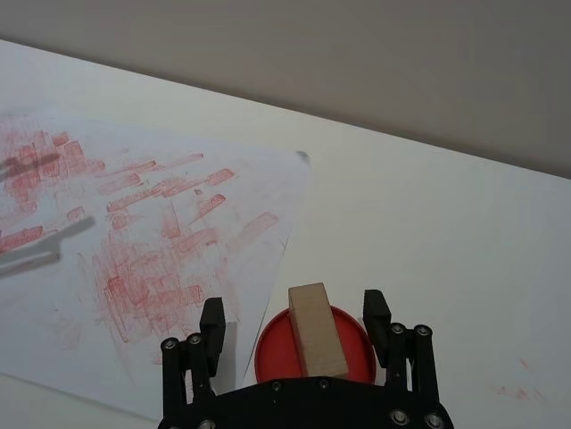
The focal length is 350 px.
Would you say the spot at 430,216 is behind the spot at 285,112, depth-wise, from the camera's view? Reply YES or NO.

NO

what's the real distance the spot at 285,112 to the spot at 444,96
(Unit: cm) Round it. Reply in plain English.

My estimate is 13 cm.

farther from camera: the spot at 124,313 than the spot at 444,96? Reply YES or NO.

NO

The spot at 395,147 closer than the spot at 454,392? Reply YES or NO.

NO

